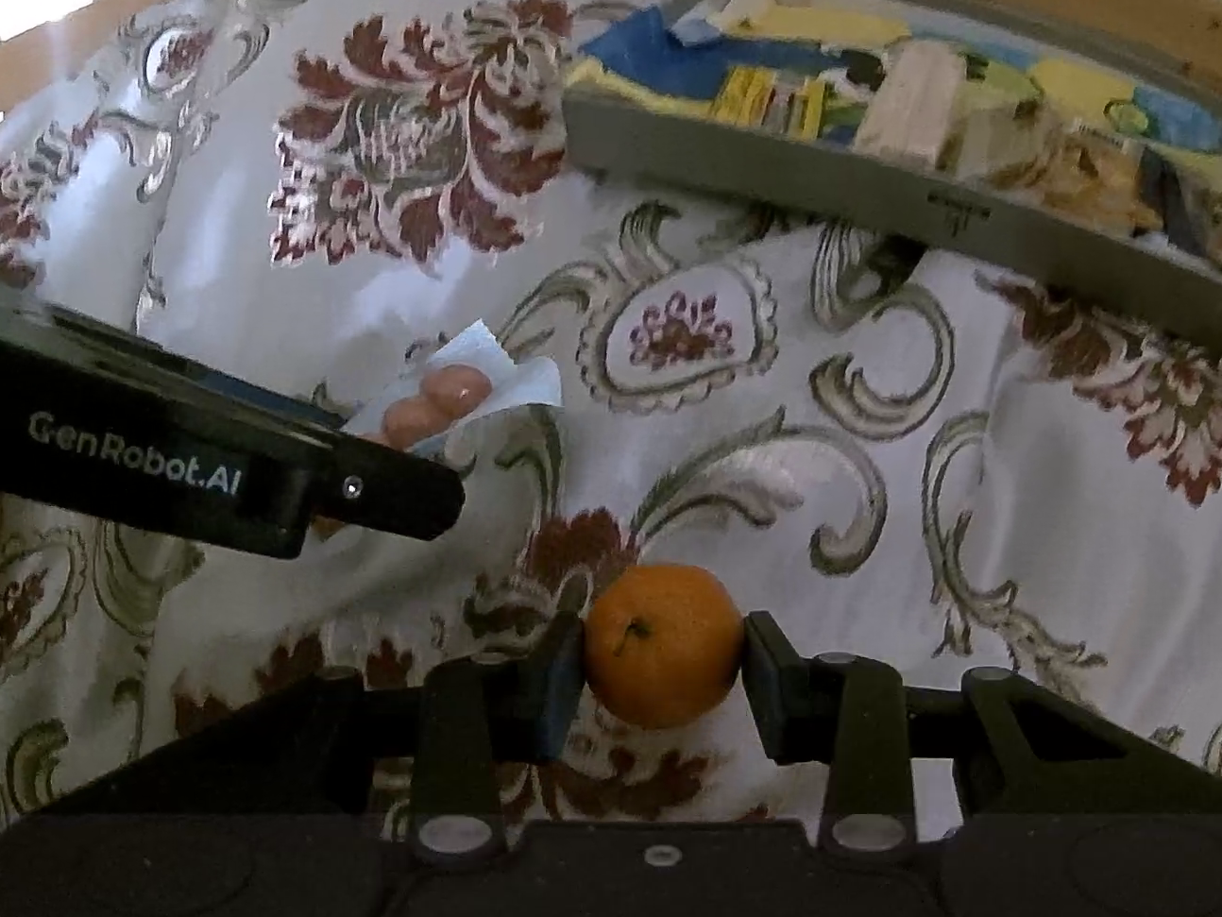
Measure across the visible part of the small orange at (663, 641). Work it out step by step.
Real size ≈ 3.3 cm
Edges: (658, 728), (669, 564)
Apparent size = sqrt((669 - 658)^2 + (728 - 564)^2) = 164 px
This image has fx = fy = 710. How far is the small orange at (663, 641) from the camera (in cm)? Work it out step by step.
Distance from the camera = focal length * real size / apparent size = 710 * 3.3 / 164 = 14.3 cm
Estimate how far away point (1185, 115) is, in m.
0.321
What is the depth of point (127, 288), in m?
0.249
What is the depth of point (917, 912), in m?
0.045
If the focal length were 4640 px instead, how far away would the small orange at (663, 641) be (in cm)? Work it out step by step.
Distance from the camera = focal length * real size / apparent size = 4640 * 3.3 / 164 = 93.4 cm
